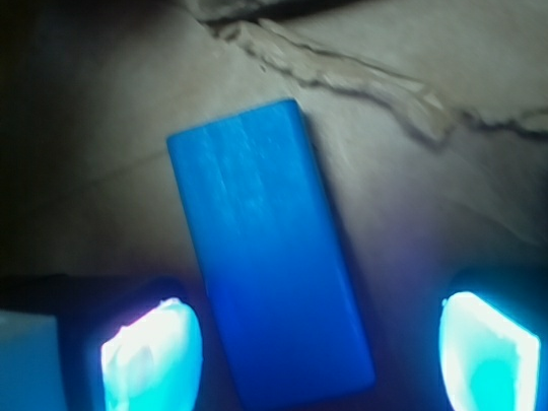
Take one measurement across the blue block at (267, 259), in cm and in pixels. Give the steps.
Physical size ≈ 3.1 cm
Endpoints: (204, 278), (337, 240)
Size in pixels = √((337 − 204)² + (278 − 240)²) = 138 px
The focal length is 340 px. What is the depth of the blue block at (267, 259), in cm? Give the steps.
Depth = focal length × physical size / size in pixels = 340 × 3.1 / 138 = 7.6 cm
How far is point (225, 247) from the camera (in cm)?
7.4
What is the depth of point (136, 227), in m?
0.09
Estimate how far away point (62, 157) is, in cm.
9.0
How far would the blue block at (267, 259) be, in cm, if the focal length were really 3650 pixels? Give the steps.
Depth = focal length × physical size / size in pixels = 3650 × 3.1 / 138 = 82.0 cm
